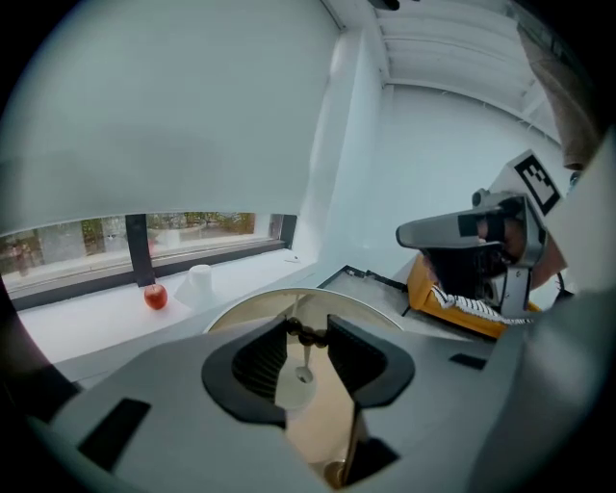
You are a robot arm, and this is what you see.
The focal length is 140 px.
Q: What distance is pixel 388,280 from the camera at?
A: Its depth is about 175.8 cm.
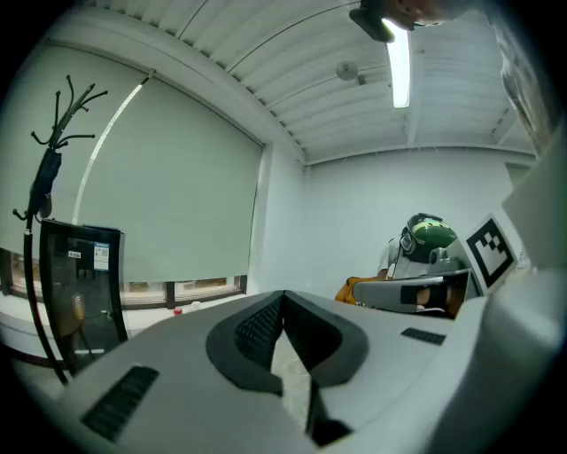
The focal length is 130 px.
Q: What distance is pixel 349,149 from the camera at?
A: Its depth is about 209.2 cm.
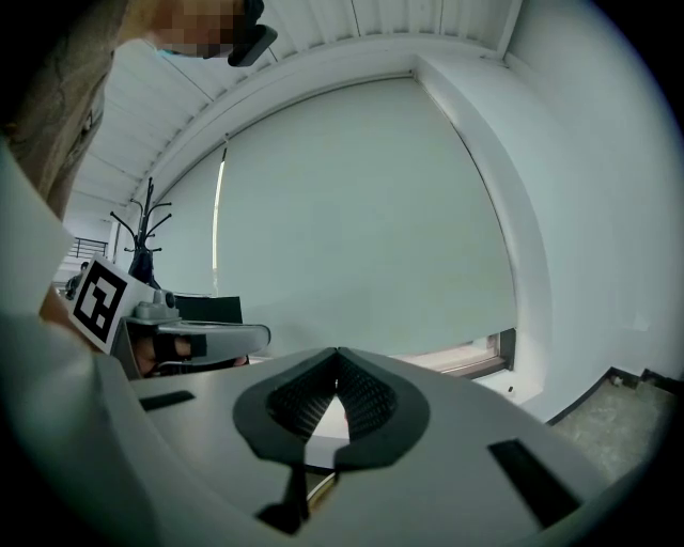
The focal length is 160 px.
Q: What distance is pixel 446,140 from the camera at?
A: Its depth is about 67.8 cm.
